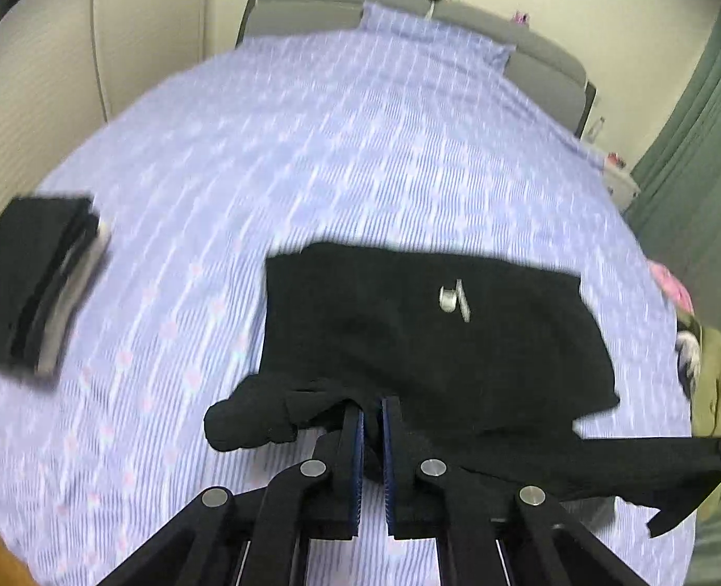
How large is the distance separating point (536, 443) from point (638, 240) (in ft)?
6.040

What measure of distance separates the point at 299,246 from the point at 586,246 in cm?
59.6

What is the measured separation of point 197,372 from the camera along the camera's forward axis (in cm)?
31.0

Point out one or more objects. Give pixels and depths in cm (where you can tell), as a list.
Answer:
- black pants (428, 330): 36.8 cm
- grey headboard (428, 9)
- lilac striped bed sheet (375, 144): 59.4 cm

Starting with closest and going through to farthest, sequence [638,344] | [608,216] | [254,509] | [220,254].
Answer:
[254,509] < [220,254] < [638,344] < [608,216]

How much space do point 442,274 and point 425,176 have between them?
0.762 feet

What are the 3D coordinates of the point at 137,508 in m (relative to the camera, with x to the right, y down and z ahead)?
(-0.242, 0.218, 0.218)

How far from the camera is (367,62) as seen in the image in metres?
0.933

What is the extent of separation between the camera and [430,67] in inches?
37.63

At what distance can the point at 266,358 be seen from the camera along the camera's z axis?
1.036 feet

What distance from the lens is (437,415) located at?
310 millimetres

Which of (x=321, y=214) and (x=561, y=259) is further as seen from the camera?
(x=561, y=259)

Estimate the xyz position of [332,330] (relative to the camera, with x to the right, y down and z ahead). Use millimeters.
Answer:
(-30, 39, 333)

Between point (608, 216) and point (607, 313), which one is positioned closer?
point (607, 313)

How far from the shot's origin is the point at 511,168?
2.247 ft

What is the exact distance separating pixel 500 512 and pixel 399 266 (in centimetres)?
36.1

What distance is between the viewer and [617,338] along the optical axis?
44.9 cm

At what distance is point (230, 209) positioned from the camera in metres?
0.440
